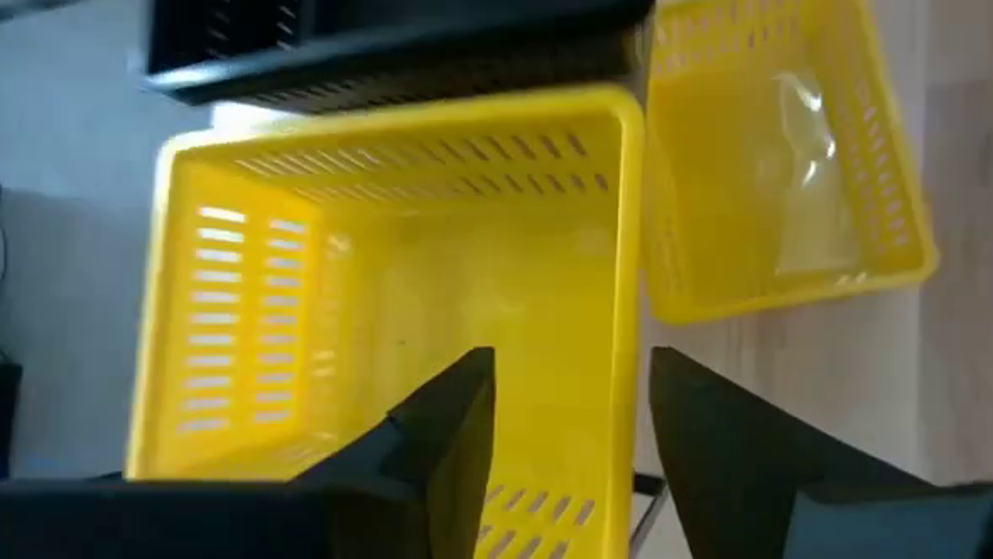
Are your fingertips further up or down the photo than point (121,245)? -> down
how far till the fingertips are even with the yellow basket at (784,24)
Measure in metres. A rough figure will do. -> 0.23 m
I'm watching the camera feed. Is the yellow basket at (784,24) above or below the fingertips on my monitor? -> above
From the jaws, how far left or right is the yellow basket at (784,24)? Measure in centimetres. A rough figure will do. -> 13 cm right
